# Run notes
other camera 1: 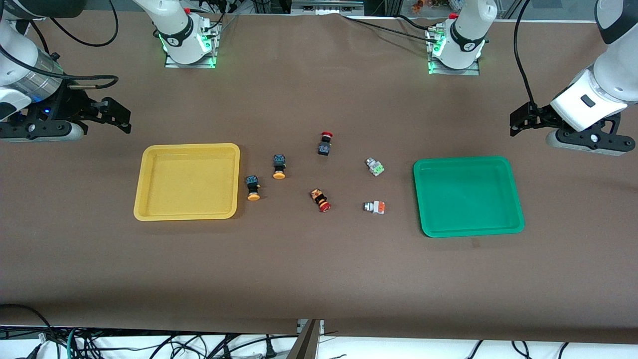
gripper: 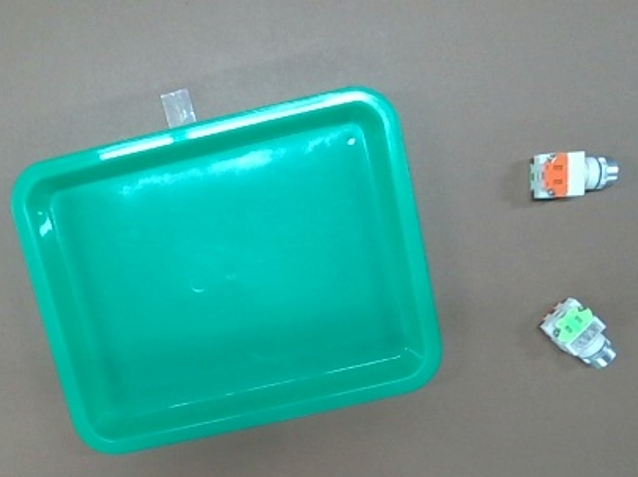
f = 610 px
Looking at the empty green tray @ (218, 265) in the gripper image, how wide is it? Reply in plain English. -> 330 mm wide.
